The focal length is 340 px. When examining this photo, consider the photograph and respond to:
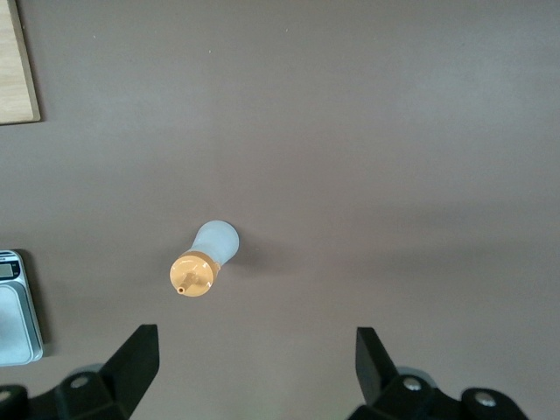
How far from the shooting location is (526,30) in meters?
0.490

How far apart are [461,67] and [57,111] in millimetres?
622

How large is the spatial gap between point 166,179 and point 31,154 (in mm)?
222

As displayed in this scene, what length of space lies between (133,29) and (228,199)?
0.289 meters

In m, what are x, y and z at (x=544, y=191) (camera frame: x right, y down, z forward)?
(0.419, -0.032, 0.535)

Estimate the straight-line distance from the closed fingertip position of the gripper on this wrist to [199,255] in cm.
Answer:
25.7

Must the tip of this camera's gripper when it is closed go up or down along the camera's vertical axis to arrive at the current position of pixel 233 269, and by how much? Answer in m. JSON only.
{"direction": "down", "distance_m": 0.039}

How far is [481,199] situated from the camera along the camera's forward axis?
0.539 m

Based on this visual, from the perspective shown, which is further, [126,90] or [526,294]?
[526,294]

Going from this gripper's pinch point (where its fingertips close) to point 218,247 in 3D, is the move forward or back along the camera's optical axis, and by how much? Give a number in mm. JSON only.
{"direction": "forward", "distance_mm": 295}

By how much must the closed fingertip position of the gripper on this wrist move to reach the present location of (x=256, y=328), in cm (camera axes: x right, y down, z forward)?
(-3.3, 14.5, 42.6)

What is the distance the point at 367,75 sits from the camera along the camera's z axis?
0.506 meters

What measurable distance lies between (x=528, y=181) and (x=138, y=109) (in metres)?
0.622

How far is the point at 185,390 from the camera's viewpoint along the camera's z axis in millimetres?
618

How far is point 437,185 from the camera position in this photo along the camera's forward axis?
53.6 centimetres

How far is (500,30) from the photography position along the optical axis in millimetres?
491

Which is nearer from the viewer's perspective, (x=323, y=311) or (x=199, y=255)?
(x=199, y=255)

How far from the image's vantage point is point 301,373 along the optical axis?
60.6 centimetres

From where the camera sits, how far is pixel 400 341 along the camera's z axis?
0.590 m

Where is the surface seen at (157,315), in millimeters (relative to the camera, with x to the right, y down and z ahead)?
(-218, 182, 589)

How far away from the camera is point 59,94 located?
0.519m

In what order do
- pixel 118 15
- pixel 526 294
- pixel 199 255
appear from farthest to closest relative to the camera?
1. pixel 526 294
2. pixel 118 15
3. pixel 199 255

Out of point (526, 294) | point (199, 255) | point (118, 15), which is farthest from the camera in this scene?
point (526, 294)

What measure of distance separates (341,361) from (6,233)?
2.020 feet

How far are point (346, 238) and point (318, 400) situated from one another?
1.022 feet

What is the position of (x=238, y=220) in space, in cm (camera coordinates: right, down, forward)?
(-7.1, 1.6, 55.3)

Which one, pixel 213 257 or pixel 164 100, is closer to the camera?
pixel 213 257
